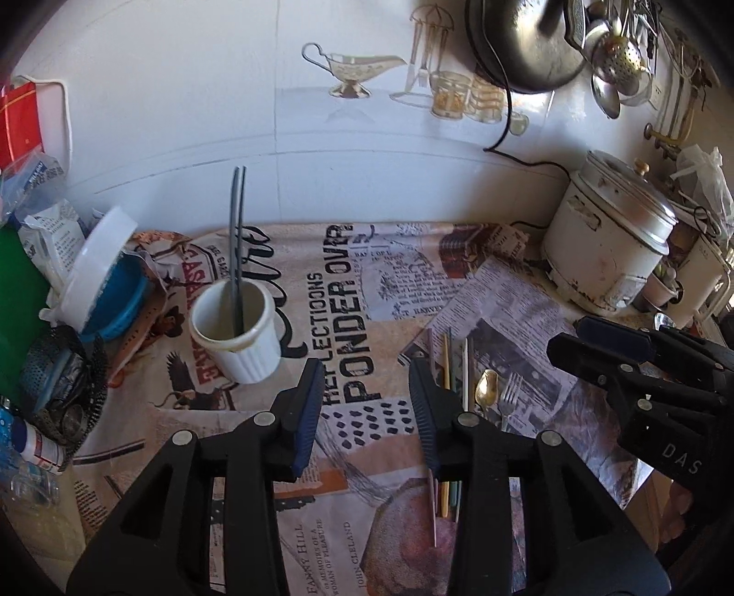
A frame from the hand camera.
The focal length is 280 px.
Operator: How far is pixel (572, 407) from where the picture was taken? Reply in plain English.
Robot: The camera's distance to pixel (572, 407) comes out to 12.1 inches.
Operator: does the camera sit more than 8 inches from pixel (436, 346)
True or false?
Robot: true
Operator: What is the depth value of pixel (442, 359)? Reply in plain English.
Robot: In this image, the depth of pixel (442, 359) is roughly 13.8 inches.
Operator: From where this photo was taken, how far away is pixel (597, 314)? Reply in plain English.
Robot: The depth at pixel (597, 314) is 16.1 inches.
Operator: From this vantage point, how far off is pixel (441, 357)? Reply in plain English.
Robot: The depth of pixel (441, 357) is 13.8 inches.
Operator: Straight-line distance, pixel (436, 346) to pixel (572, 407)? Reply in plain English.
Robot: A string stretched from pixel (436, 346) to pixel (572, 407) would measure 9.2 inches.
